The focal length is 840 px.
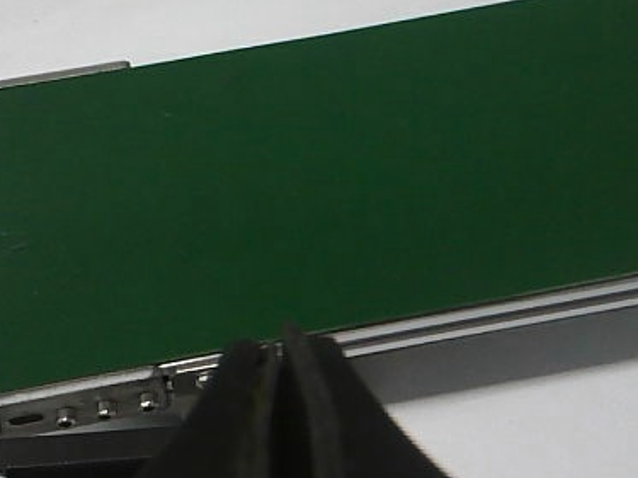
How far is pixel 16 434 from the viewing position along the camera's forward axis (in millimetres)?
292

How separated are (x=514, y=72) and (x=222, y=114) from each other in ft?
0.419

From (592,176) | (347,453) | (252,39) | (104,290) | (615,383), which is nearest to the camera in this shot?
(347,453)

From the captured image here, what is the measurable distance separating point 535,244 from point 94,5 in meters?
0.321

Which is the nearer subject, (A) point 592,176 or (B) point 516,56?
(A) point 592,176

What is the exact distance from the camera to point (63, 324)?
11.98 inches

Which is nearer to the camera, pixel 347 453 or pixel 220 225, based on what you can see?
pixel 347 453

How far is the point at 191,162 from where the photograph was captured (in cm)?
34.5

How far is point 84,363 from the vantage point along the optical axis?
0.968ft

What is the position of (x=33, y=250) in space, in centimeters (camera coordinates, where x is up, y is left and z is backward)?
(-0.5, 11.2, -32.3)

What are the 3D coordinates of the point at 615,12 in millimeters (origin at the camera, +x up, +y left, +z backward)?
(102, -133, -385)

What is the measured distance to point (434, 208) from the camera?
1.072 ft

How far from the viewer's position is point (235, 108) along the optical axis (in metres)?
0.361

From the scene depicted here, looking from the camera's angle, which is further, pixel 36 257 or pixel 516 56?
pixel 516 56

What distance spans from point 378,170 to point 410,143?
2.0 centimetres

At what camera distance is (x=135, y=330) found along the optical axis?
11.87 inches

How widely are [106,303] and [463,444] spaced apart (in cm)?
15.4

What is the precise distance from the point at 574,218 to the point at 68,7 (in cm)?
33.5

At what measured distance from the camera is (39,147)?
352mm

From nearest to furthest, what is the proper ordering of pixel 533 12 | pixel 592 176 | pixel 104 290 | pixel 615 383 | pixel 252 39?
1. pixel 104 290
2. pixel 592 176
3. pixel 615 383
4. pixel 533 12
5. pixel 252 39

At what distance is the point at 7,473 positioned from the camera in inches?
11.03

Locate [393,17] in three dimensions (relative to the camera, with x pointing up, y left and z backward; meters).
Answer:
(0.130, -0.044, -0.490)
